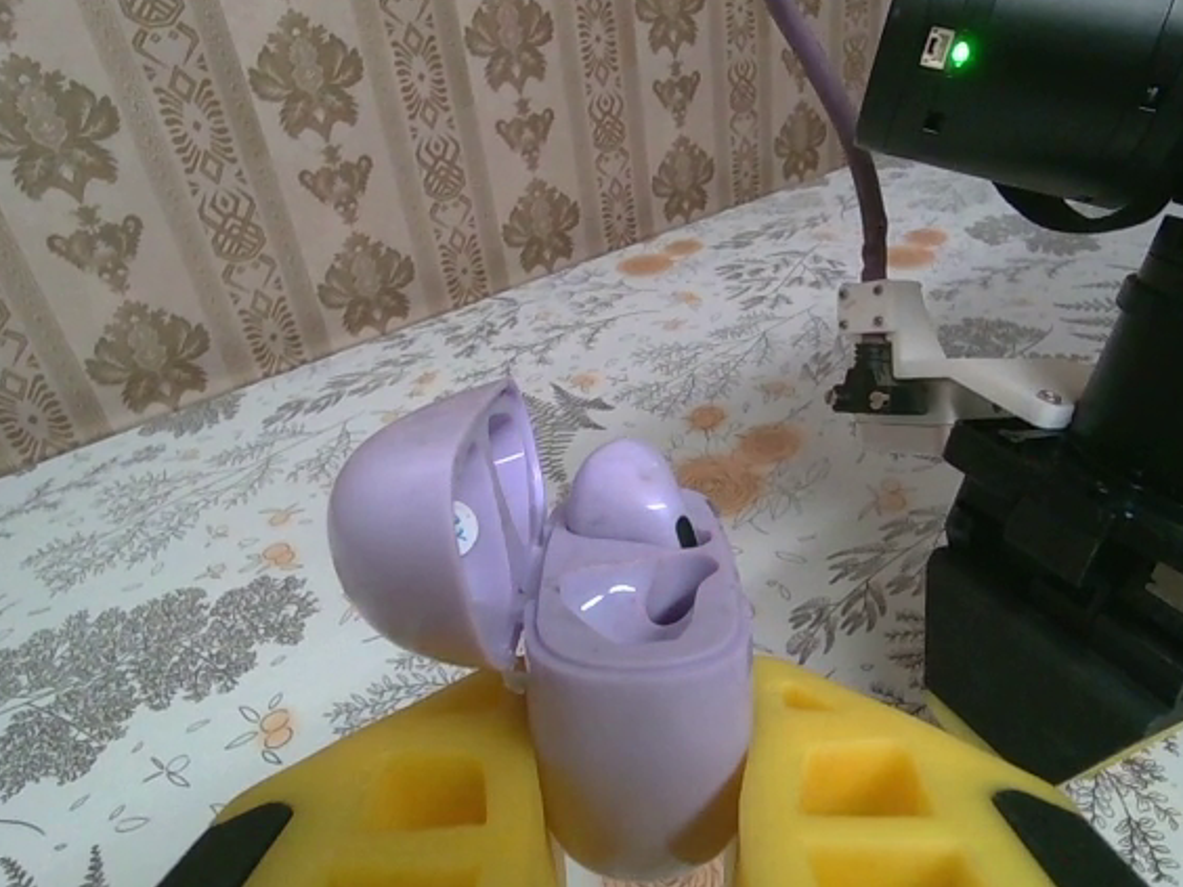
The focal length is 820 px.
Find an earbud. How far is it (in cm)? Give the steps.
Position in the image: (626, 498)
Endpoints: (574, 484), (682, 497)
Size in pixels = √((682 − 574)² + (497 − 484)²) = 109 px
Actual size ≈ 1.2 cm
Distance from the camera = focal length × actual size ÷ size in pixels = 820 × 1.2 ÷ 109 = 9.0 cm
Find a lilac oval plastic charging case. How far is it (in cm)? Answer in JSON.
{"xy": [621, 604], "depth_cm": 7.7}
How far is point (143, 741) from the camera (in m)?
0.280
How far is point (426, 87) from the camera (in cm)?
54.0
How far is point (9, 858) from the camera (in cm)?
24.8
